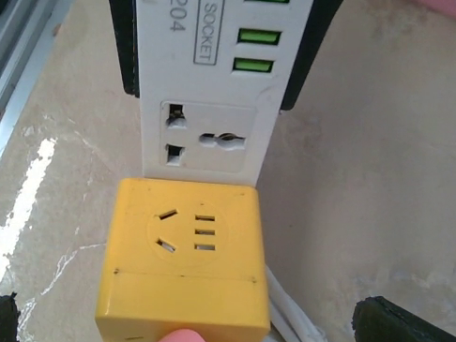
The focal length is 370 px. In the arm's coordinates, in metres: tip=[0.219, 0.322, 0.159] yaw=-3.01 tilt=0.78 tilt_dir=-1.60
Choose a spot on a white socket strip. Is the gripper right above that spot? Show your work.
White socket strip: pixel (207, 112)
Where the gripper would land: (174, 317)
Offset right in the image ≈ 0.010 m
Offset up in the image ≈ 0.068 m
Image right, in the arm's axes = (cos(yaw), sin(yaw)) = (cos(-3.01), sin(-3.01)) = (-0.991, -0.131)
Image up, in the arm's axes = (-sin(yaw), cos(yaw)) = (0.131, -0.991)
Move = offset right · image right + offset up · image up = 0.010 · (-0.991, -0.131) + 0.068 · (0.131, -0.991) = (-0.001, -0.069) m
New position = tip + move = (0.219, 0.322) + (-0.001, -0.069) = (0.218, 0.253) m
Distance to move = √((-0.001)² + (-0.069)²) = 0.069 m
Lined up (within 0.02 m)? 0.069 ≥ 0.02, so no
